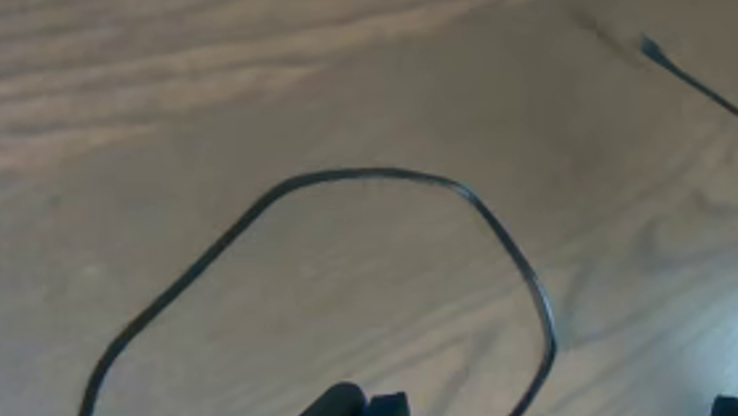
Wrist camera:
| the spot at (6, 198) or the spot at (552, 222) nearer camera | The spot at (6, 198) |
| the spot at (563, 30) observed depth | 60.0 cm |
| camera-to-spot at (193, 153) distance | 46.8 cm |
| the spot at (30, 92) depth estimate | 44.0 cm |
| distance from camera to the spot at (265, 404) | 46.2 cm |
